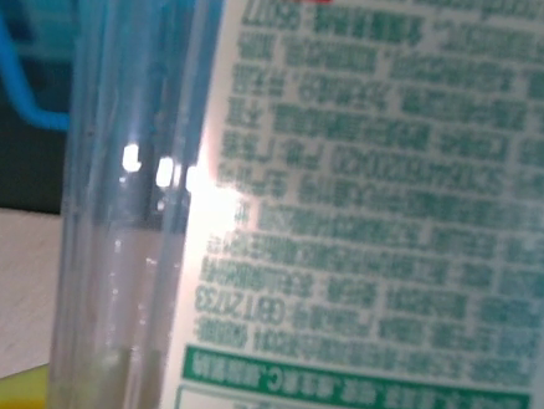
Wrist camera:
<question>Where along the depth axis is the point at (51, 55), counting from the camera, in inches? Round it. Digits only.</question>
<answer>17</answer>
<question>What is the depth value of the point at (58, 215), in inches? Round it. Digits only.</question>
<answer>23</answer>
<question>Is the point at (427, 170) further away from the camera than the point at (39, 280)? Return a boolean.</question>
<answer>false</answer>
<question>I want to know how far the point at (40, 342) is from the camera. Use inches. Round it. Digits only.</question>
<answer>19</answer>
<question>If you stretched a string from the point at (76, 20) straight to the point at (40, 342), how long would it be, in inches? Round it. Digits only.</question>
<answer>12</answer>
